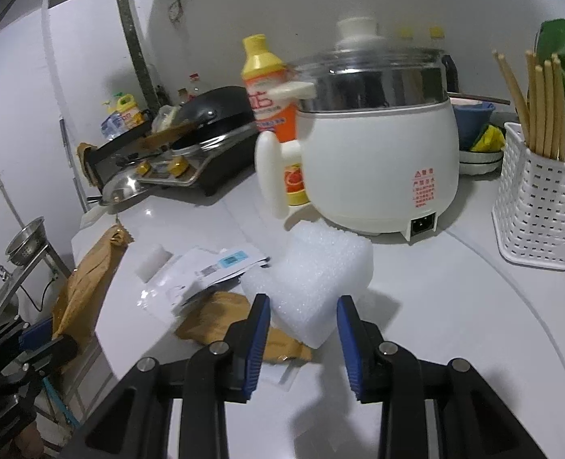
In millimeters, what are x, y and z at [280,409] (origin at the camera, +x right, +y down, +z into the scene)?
(-4, 128, 143)

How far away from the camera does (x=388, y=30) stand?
0.359m

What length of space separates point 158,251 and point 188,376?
296mm

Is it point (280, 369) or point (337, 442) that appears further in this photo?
point (280, 369)

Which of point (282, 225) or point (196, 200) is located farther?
point (196, 200)

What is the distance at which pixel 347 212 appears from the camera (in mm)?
232

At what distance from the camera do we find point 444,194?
0.198 meters

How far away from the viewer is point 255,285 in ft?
0.455

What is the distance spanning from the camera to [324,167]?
0.219 metres

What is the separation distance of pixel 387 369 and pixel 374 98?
0.181m

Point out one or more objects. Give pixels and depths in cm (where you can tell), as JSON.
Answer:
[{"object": "white electric cooker", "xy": [378, 159], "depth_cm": 18.3}, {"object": "smaller brown wrapper", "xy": [232, 320]}, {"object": "white chopstick basket", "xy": [541, 204]}, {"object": "white foam block", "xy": [318, 277], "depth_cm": 12.5}]

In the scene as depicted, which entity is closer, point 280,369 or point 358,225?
point 280,369

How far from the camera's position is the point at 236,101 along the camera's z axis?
21.35 inches

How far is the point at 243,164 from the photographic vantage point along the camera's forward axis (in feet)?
1.660

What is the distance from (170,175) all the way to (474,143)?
521mm

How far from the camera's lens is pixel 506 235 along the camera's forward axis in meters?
0.166

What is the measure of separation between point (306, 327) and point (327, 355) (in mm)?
73

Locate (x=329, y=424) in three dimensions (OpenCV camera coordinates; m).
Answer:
(0.029, 0.130, 0.125)
